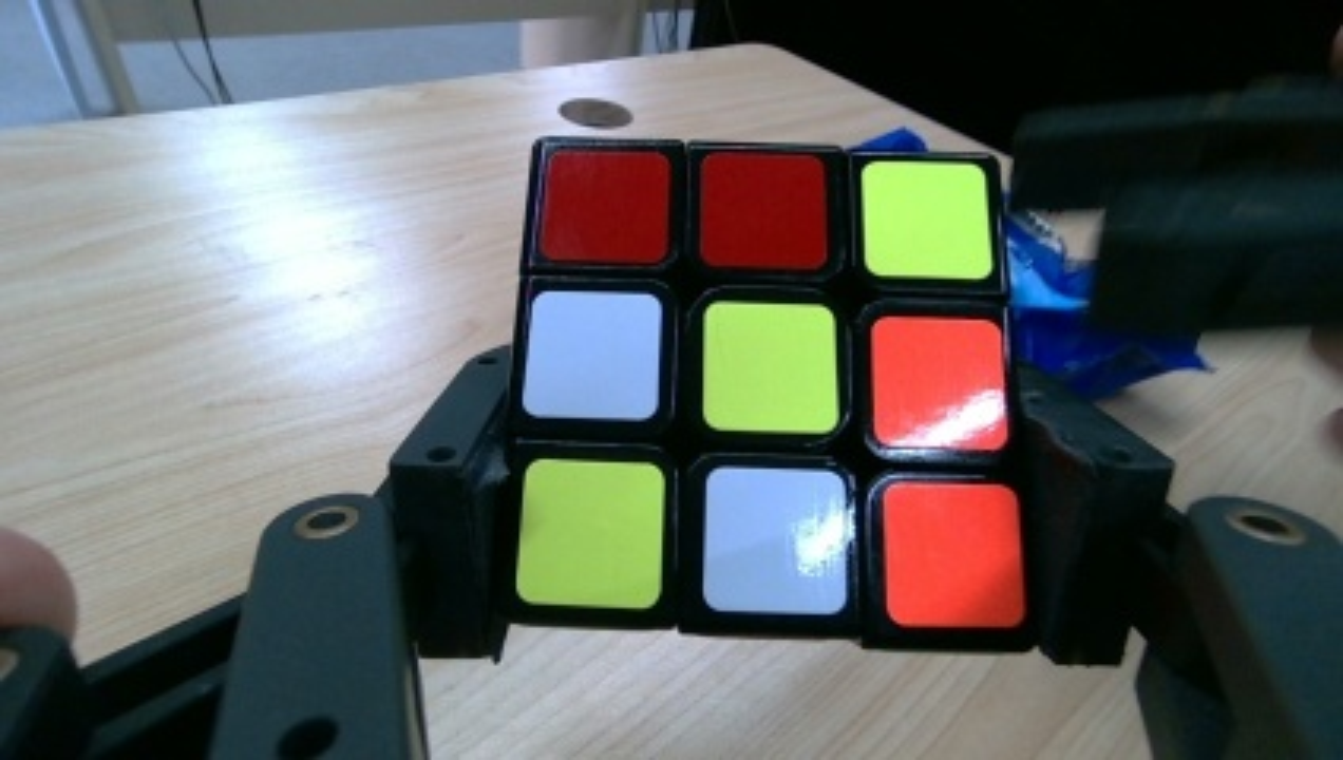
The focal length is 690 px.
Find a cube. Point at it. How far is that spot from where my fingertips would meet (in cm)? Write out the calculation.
Where the fingertips would meet: at (731, 391), depth ≈ 11.2 cm
Cube: at (764, 387), depth ≈ 8.6 cm
Ahead = object depth - fingertip depth = 8.6 - 11.2 = -2.6 cm
Right of the fingertips ≈ 0.2 cm
Down from the fingertips ≈ -0.1 cm
Distance = √(ahead² + right² + down²) = √((-2.6)² + 0.2² + (-0.1)²) = 2.6 cm
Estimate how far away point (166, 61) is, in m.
1.278
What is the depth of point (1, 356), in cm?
23.1
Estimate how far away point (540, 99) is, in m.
0.461
